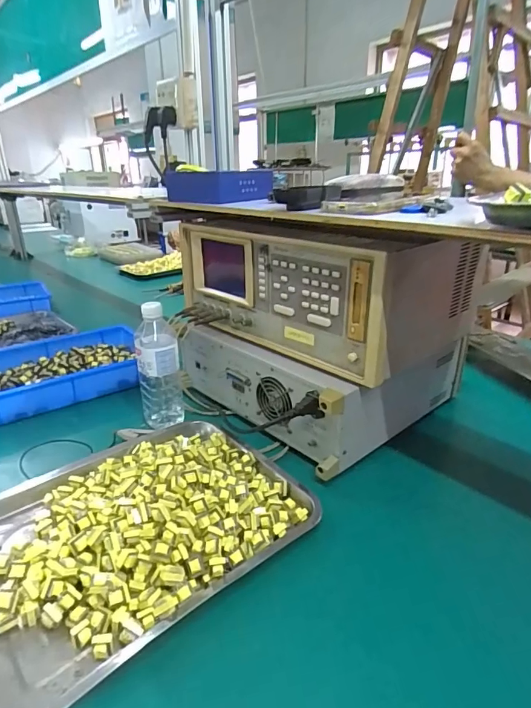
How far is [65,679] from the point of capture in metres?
0.375

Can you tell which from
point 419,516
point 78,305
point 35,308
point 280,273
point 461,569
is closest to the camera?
point 461,569

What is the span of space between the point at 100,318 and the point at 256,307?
1.017m

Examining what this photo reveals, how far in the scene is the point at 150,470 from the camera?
1.711 feet

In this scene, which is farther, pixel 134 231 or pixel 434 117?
pixel 134 231

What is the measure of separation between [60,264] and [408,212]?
7.279 ft

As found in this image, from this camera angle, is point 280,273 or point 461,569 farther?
point 280,273

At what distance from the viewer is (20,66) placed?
194.1 centimetres

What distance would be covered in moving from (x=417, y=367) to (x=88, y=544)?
0.494 metres

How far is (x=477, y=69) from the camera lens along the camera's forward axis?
146.4cm

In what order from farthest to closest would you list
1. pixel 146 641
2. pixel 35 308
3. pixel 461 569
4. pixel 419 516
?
pixel 35 308, pixel 419 516, pixel 461 569, pixel 146 641

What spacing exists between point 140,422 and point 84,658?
397mm

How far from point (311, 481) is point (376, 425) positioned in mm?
129

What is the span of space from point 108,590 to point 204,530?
107 mm

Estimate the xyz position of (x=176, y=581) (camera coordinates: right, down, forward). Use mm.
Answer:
(-86, 222, 422)

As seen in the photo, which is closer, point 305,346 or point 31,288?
point 305,346

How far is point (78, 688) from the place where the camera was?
35.1 centimetres

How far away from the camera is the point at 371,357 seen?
1.810ft

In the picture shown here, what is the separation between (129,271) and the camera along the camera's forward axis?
1.873 metres

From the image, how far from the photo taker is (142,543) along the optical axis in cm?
45.4

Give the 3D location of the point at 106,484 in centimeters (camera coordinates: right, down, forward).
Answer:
(-20.0, 16.5, 54.7)

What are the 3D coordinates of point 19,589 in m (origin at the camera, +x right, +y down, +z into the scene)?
(-0.236, 0.226, 0.416)

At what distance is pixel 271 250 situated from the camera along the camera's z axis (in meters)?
0.622
